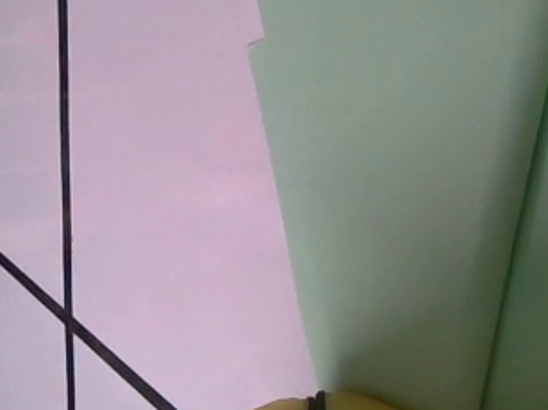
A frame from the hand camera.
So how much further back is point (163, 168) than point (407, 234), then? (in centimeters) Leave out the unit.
4.1
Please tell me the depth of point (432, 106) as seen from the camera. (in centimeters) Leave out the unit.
7.3
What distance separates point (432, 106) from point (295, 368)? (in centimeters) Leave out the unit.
4.7
